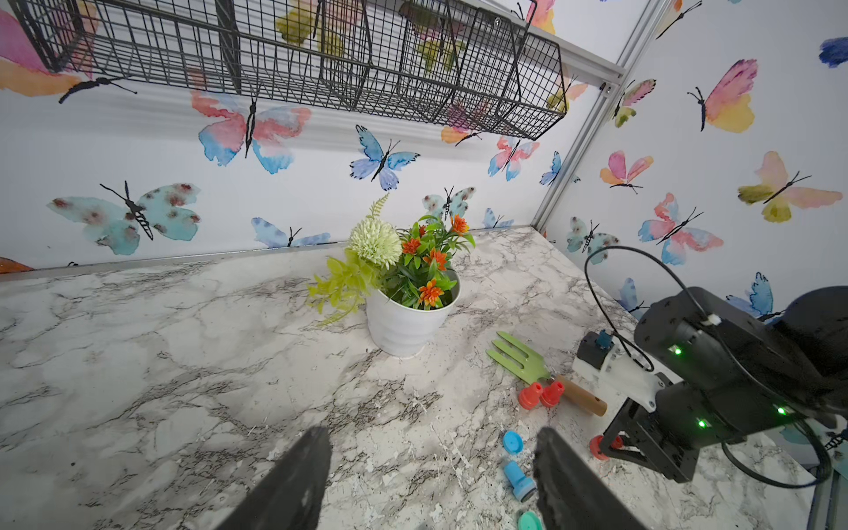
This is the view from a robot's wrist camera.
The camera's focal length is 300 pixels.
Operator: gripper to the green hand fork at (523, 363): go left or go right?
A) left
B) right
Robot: B)
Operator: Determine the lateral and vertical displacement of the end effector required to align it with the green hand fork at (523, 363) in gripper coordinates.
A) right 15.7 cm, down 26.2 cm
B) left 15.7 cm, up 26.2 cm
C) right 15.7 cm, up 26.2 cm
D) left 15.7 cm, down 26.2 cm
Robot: A)
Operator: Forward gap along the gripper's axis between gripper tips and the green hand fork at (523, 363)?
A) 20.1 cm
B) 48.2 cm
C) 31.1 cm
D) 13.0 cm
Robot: C)
